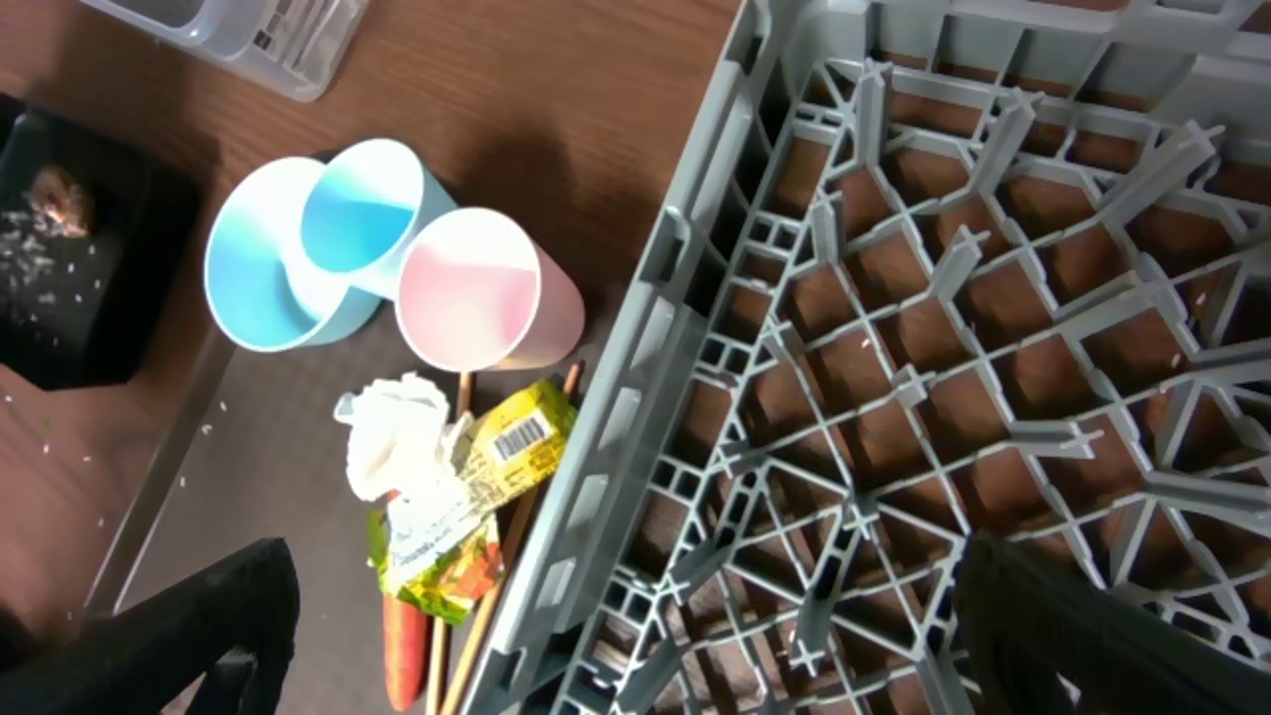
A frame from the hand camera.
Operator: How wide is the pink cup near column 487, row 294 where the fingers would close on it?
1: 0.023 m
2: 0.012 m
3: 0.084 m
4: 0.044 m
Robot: 3: 0.084 m
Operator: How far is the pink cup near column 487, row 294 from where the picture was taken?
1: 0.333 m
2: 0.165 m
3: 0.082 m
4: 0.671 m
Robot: 1: 0.333 m
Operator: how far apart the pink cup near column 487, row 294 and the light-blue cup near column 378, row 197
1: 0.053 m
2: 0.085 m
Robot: 2: 0.085 m
